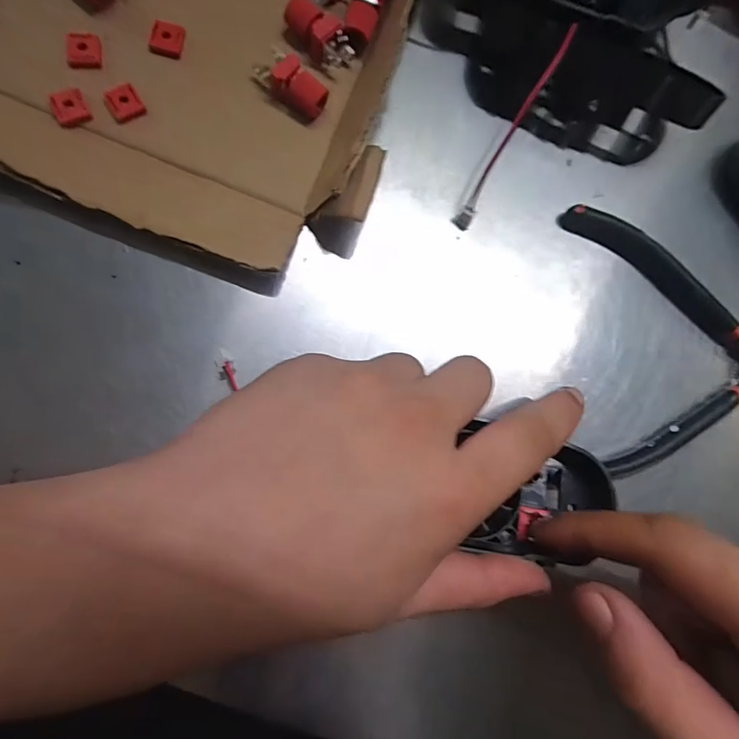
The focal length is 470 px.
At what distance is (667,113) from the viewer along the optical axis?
0.241 m

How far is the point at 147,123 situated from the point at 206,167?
3.1 centimetres

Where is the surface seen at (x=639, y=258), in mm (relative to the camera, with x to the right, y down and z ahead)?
(133, -55, 230)

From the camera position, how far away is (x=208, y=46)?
21.0 centimetres

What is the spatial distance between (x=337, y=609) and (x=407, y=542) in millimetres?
27

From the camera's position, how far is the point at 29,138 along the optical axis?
0.617 feet

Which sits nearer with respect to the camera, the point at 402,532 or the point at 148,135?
the point at 402,532

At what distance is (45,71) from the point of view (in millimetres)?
195

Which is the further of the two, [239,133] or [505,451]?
[239,133]

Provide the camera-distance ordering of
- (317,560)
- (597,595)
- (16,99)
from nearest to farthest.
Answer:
1. (317,560)
2. (597,595)
3. (16,99)

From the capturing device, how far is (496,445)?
0.498 feet

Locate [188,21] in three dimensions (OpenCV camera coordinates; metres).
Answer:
(-0.081, -0.155, 0.208)

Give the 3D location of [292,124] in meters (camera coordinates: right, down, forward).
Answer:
(-0.035, -0.113, 0.215)

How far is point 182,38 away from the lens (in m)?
0.208

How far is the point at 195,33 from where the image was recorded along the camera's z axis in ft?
0.685

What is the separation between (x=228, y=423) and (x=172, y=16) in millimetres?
192

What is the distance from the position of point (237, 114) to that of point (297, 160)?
33mm

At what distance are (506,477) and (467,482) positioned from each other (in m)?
0.018

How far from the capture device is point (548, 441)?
0.537 feet

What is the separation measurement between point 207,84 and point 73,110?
56 millimetres

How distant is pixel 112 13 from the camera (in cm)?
20.3

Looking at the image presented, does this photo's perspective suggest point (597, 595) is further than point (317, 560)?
Yes

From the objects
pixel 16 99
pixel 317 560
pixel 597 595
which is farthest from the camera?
pixel 16 99
